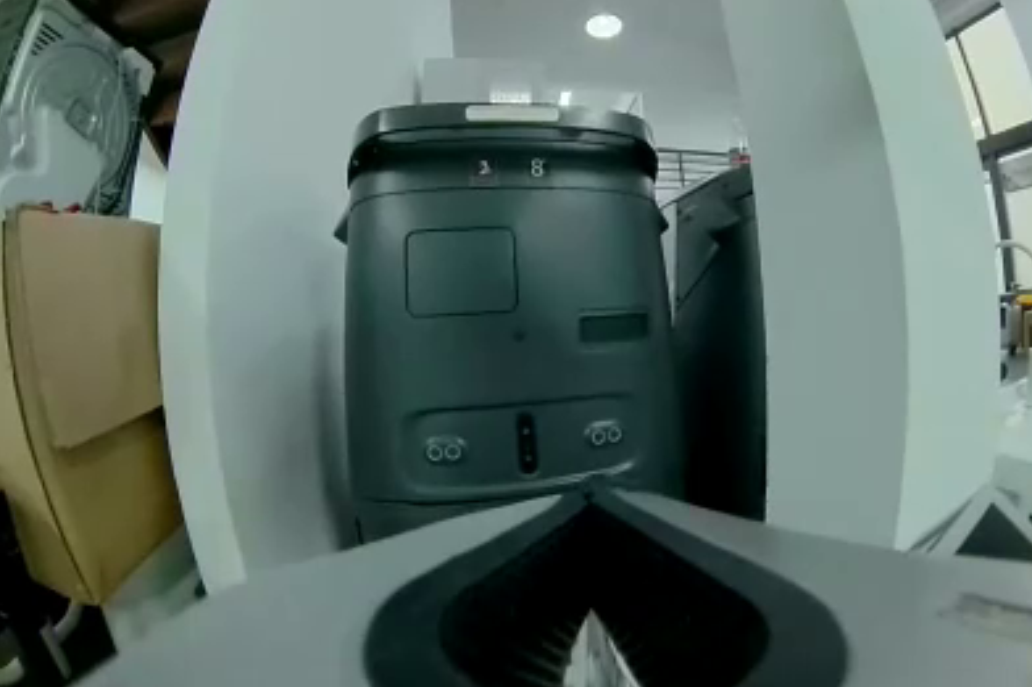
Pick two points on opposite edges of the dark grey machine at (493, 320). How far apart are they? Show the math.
Physical size ≈ 49.9 cm
Edges: (345, 324), (669, 316)
Size in pixels = sqrt((669 - 345)^2 + (324 - 316)^2) = 324 px
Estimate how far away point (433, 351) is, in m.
0.527
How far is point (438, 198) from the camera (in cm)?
54.2
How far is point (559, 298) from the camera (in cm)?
56.4
